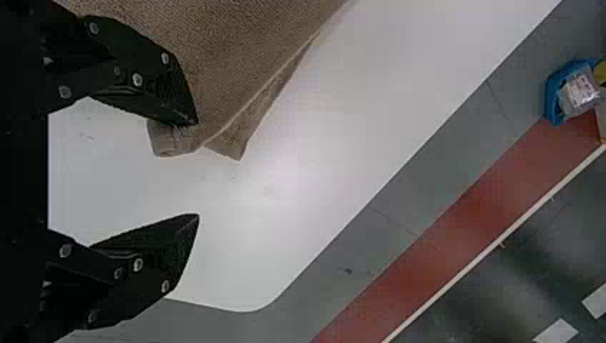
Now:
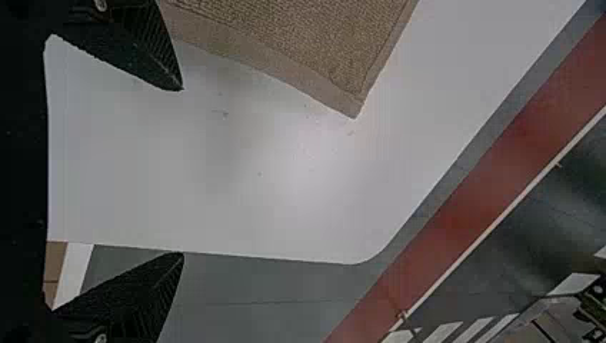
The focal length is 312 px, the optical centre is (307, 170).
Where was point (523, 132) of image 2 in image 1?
[472, 206]
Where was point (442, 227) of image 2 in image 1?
[387, 287]
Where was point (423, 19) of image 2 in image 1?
[308, 87]
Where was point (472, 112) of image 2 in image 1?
[364, 178]
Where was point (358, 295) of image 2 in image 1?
out of view
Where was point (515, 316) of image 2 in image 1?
out of view
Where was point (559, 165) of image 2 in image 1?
[502, 245]
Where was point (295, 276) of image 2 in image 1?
[227, 317]
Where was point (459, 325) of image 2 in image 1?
out of view
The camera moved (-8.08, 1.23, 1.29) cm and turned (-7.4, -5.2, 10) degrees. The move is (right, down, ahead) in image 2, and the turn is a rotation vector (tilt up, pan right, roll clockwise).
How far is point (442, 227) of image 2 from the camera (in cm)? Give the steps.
In image 1: (387, 287)
Lens distortion: small
Without the rotation = (387, 287) rotated by (7.4, 5.2, -10) degrees = (430, 228)
Parallax in x = 430 - 442 = -12 px
Pixels from centre = 430 - 307 = 123 px
Depth = (focal length * move right - pixels from centre * move ahead) / parallax = (312 * (-8.08) - 123 * 1.29) / (-12) = (-2520.96 - 158.67) / (-12) = -2679.63 / (-12) = 223.3 cm
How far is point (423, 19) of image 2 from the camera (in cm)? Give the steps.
In image 1: (308, 87)
Lens distortion: small
Without the rotation = (308, 87) rotated by (7.4, 5.2, -10) degrees = (318, 41)
Parallax in x = 318 - 423 = -105 px
Pixels from centre = 318 - 307 = 11 px
Depth = (focal length * move right - pixels from centre * move ahead) / parallax = (312 * (-8.08) - 11 * 1.29) / (-105) = (-2520.96 - 14.19) / (-105) = -2535.15 / (-105) = 24.1 cm
